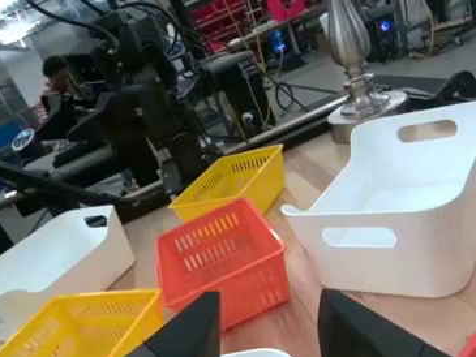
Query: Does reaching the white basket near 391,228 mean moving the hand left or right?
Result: right
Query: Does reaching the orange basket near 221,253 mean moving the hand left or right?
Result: left
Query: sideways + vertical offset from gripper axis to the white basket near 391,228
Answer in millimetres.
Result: 104 millimetres right / 44 millimetres down
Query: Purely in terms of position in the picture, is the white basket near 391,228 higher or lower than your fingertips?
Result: higher
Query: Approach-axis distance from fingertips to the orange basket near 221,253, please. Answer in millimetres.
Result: 373 millimetres
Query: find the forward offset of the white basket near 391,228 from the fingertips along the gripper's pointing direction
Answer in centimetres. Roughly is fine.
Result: 19 centimetres
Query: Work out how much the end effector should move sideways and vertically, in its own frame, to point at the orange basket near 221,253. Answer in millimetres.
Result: 22 millimetres left / 142 millimetres down
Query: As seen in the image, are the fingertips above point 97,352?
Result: yes
